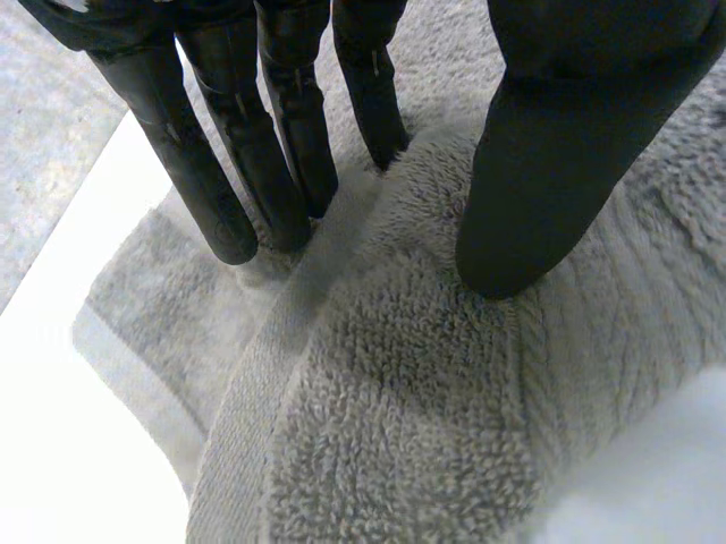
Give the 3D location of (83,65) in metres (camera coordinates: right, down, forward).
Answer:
(-0.338, -0.254, 0.531)

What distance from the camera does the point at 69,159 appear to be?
52.8 centimetres

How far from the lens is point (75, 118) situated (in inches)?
20.83

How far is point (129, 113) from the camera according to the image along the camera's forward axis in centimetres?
55.7

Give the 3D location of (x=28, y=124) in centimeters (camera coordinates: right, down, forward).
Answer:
(-37.8, -17.1, 49.8)

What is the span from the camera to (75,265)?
0.435m

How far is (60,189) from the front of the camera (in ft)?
1.719

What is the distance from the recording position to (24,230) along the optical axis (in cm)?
50.3

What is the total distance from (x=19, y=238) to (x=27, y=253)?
1.8 centimetres

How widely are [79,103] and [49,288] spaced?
23.9cm

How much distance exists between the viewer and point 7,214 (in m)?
0.491

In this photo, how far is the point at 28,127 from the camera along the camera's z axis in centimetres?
49.8

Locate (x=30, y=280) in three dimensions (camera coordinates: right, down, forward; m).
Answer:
(-0.367, 0.005, 0.485)

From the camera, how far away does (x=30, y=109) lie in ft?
1.633
